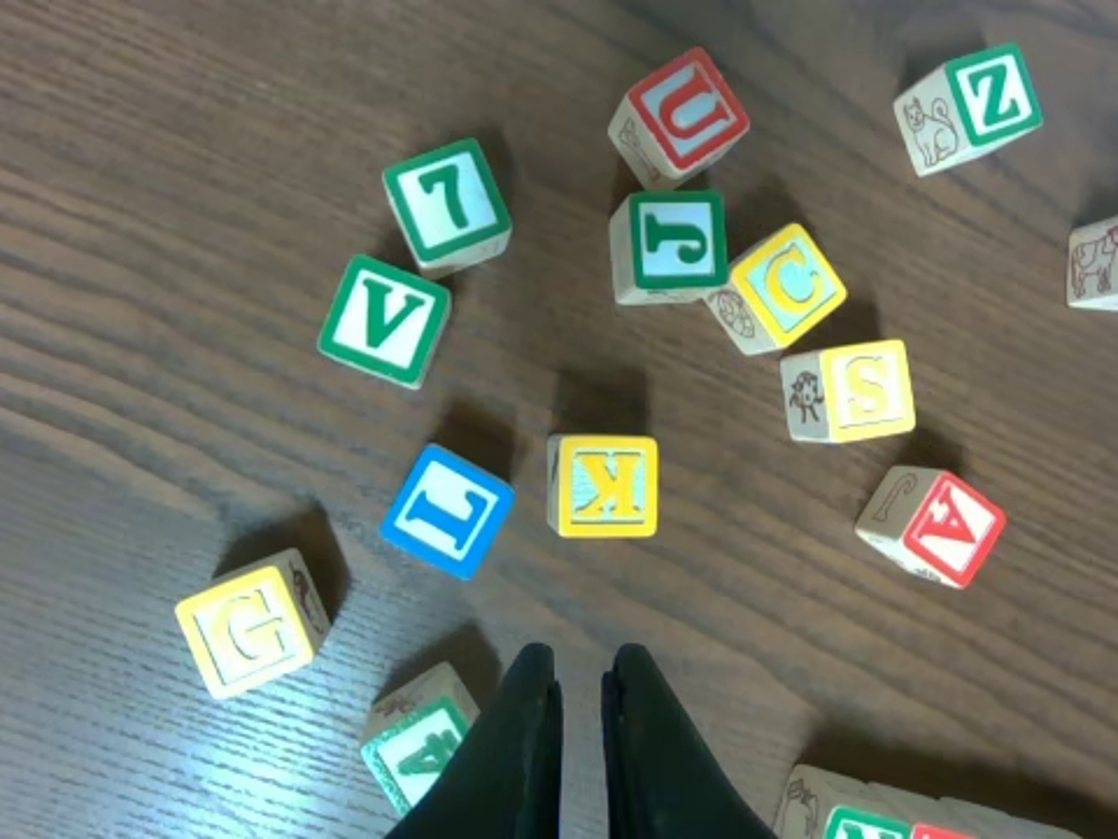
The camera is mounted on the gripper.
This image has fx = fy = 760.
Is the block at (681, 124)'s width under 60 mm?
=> Yes.
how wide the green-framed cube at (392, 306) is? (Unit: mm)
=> 31
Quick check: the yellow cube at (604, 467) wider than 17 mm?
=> Yes.
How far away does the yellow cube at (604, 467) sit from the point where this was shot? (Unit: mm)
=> 227
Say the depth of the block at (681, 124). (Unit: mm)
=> 232
